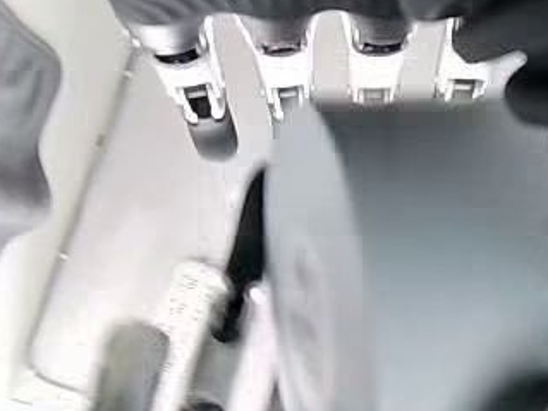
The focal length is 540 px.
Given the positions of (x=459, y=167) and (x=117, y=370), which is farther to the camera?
(x=117, y=370)

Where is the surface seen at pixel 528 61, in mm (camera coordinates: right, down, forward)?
(29, -17, 61)

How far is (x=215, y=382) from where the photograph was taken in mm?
130

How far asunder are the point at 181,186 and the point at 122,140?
86mm

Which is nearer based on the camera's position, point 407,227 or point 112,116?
point 407,227

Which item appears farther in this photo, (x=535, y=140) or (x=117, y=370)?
(x=117, y=370)

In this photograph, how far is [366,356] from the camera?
0.07 m

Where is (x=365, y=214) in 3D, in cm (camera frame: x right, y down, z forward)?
(1.2, 0.1, 7.1)

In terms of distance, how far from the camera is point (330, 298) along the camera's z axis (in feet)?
0.26

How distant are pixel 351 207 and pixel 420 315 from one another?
0.02 meters

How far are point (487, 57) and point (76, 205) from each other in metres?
0.71

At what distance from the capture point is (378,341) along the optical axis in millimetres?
66

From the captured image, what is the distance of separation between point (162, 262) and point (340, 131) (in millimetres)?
712

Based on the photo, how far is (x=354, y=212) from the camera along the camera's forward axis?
0.235ft

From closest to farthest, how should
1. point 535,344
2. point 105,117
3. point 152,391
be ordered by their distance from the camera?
point 535,344, point 152,391, point 105,117

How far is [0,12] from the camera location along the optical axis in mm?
353

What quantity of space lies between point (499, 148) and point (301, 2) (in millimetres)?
35

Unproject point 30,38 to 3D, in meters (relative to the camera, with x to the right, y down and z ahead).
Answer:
(-0.151, -0.103, 0.403)

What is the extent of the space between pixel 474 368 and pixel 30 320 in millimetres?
746

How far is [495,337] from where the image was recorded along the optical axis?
65mm

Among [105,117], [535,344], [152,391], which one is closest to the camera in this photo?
[535,344]

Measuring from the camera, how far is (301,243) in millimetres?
91

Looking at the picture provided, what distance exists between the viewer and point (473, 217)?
0.07 meters
